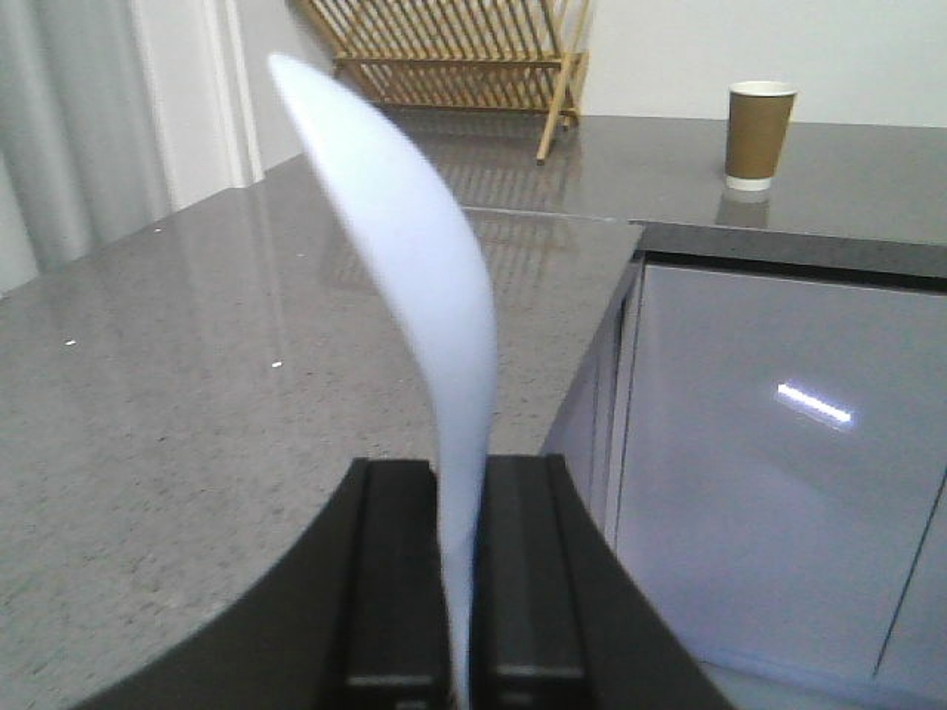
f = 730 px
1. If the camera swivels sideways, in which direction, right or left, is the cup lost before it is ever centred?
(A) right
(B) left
(B)
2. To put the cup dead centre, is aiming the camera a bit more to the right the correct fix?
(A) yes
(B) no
(A)
